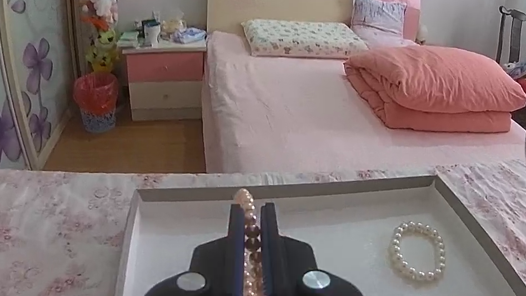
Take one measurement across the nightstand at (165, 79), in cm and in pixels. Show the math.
Actual size ≈ 45.6 cm
Opposite edges: (164, 40), (166, 119)
Size in pixels = √((166 - 164)² + (119 - 40)²) = 79 px
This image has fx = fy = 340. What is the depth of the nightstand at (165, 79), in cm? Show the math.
Depth = focal length × actual size / size in pixels = 340 × 45.6 / 79 = 196.3 cm
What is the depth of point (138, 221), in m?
0.288
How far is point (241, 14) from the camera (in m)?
2.015
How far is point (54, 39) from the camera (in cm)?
164.4
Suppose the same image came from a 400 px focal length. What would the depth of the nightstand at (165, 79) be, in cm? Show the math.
Depth = focal length × actual size / size in pixels = 400 × 45.6 / 79 = 230.9 cm
